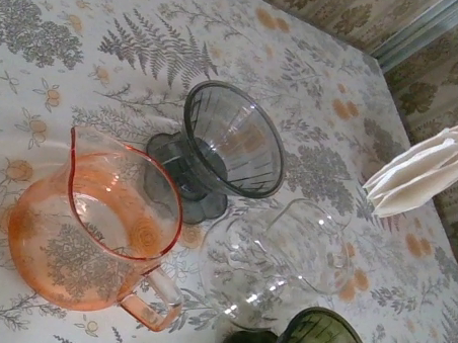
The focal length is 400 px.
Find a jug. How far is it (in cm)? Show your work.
Pixel: (78, 259)
Edge pixels: (72, 309), (147, 156)
Size in pixels = √((147 − 72)² + (309 − 156)²) = 170 px
Physical size ≈ 11.4 cm
Distance from the camera = focal length × physical size ÷ size in pixels = 400 × 11.4 ÷ 170 = 26.8 cm
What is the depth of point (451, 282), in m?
0.628
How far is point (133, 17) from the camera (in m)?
0.422
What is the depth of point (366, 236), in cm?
53.0
